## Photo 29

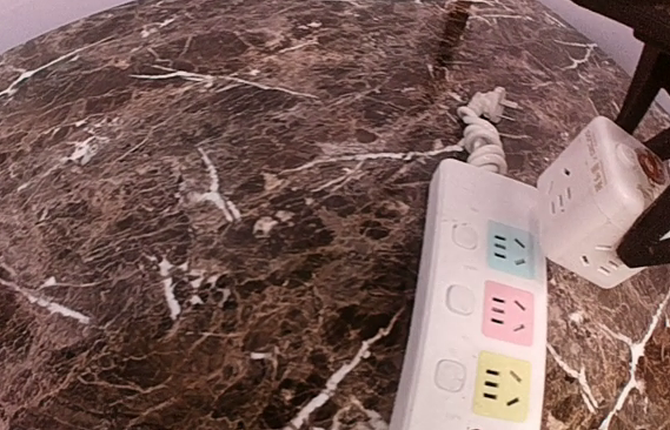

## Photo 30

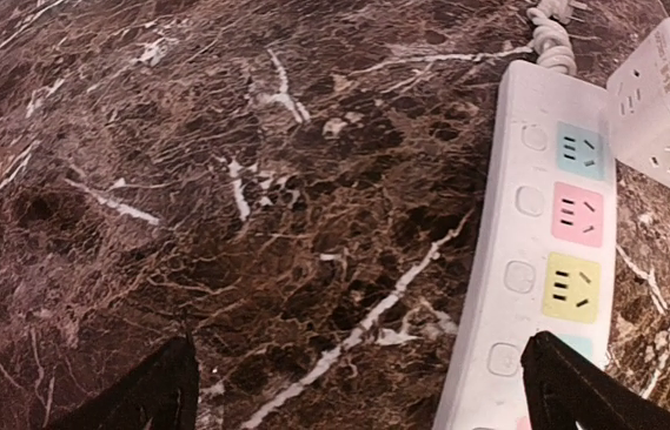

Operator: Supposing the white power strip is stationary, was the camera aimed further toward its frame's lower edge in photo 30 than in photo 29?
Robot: yes
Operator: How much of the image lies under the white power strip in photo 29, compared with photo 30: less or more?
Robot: less
